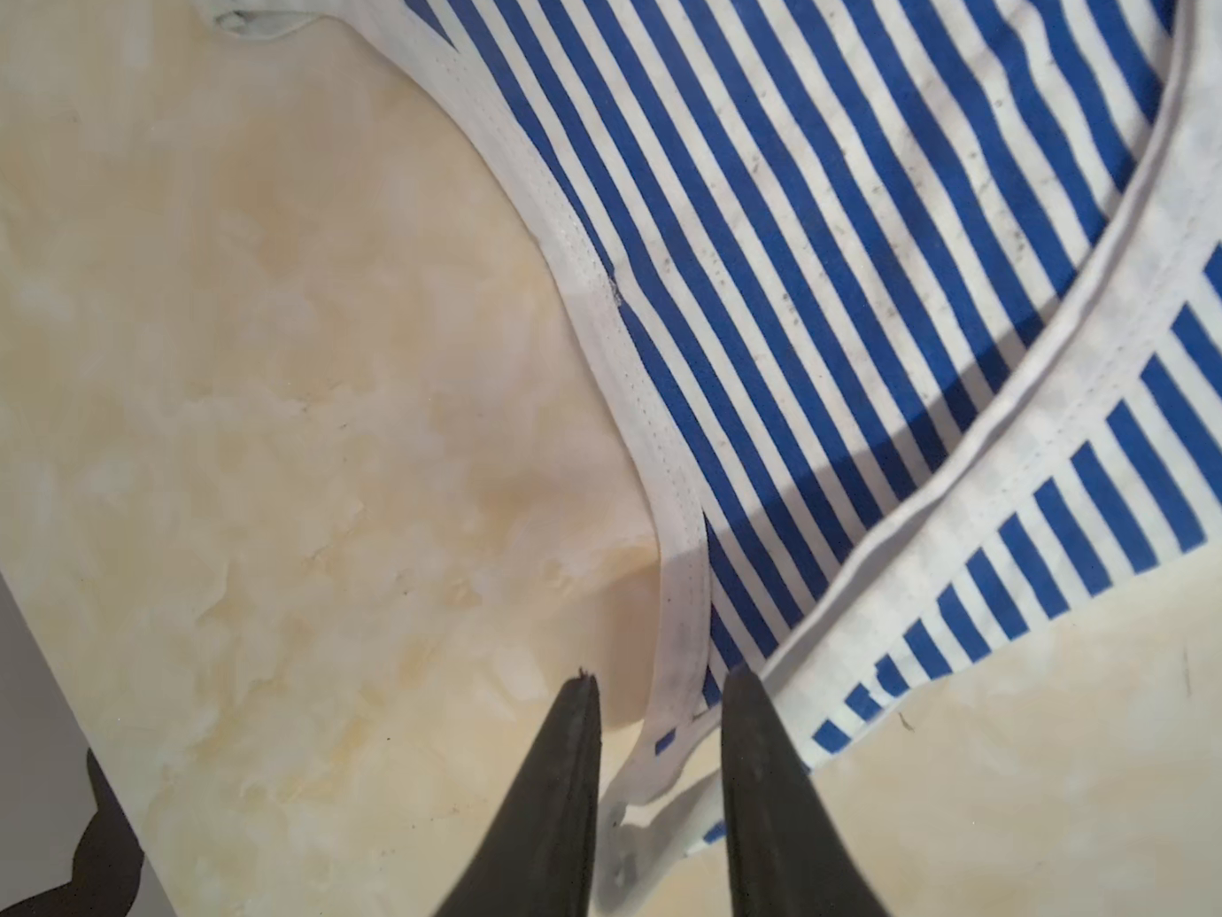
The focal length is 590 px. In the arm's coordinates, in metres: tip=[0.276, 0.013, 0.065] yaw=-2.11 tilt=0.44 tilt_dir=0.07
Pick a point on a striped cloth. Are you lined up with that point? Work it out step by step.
Striped cloth: at (807, 95)
Spot straight below the gripper: (704, 572)
Offset right in the image: about 0.023 m
Offset up in the image: about 0.105 m
Image right, in the arm's axes = (cos(yaw), sin(yaw)) = (cos(-2.11), sin(-2.11)) = (-0.513, -0.858)
Image up, in the arm's axes = (-sin(yaw), cos(yaw)) = (0.858, -0.513)
Move = offset right * image right + offset up * image up = 0.023 * (-0.513, -0.858) + 0.105 * (0.858, -0.513) = (0.078, -0.074) m
New position = tip + move = (0.276, 0.013) + (0.078, -0.074) = (0.354, -0.061) m
Distance to move = sqrt(0.078^2 + (-0.074)^2) = 0.108 m
Lined up (within 0.02 m)? 0.108 >= 0.02, so no
